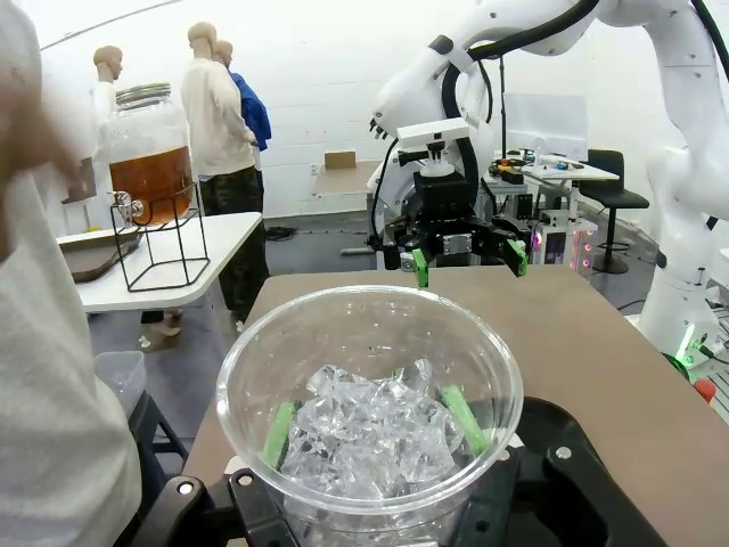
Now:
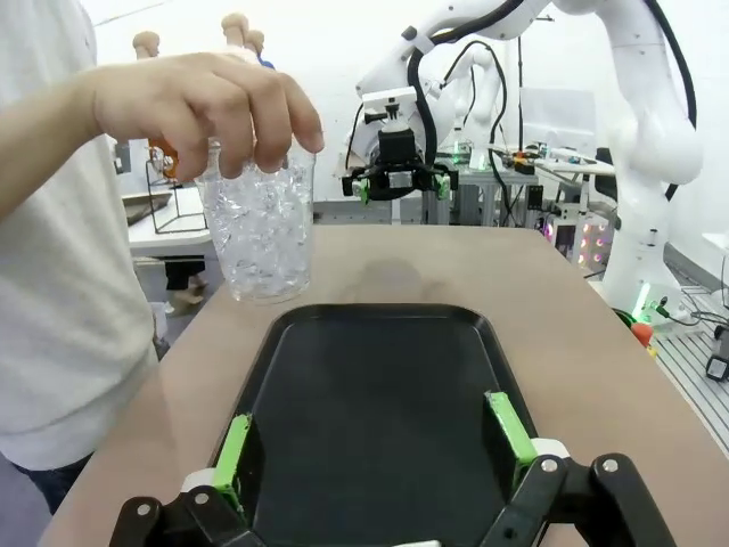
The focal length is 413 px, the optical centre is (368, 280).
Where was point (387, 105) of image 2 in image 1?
[431, 143]
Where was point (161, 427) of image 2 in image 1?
out of view
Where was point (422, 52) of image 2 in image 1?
[458, 70]
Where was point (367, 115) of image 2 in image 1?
[402, 154]
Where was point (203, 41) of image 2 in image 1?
[167, 53]
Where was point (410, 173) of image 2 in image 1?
[470, 236]
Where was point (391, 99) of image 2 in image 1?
[436, 135]
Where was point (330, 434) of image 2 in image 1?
out of view
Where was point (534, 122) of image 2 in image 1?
[520, 128]
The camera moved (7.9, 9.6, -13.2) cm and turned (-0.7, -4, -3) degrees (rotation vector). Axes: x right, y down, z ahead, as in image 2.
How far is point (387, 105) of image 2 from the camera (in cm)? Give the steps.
In image 1: (431, 143)
Lens distortion: too large to triangulate
Depth ≈ 55.1 cm
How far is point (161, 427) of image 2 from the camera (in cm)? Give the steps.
In image 1: out of view, so can't triangulate
Depth ≈ 34.3 cm
